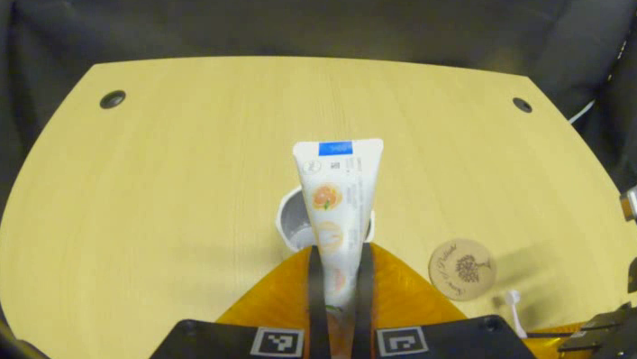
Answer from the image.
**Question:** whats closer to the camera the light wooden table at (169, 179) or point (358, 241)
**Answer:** Point (358, 241).

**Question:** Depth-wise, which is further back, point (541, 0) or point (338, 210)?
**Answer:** Point (541, 0).

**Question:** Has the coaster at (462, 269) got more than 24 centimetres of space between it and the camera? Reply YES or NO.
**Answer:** YES.

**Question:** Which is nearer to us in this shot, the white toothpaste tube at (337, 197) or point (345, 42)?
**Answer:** The white toothpaste tube at (337, 197).

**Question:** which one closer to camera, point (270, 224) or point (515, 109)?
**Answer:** Point (270, 224).

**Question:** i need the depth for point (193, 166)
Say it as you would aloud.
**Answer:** Thirty-seven centimetres.

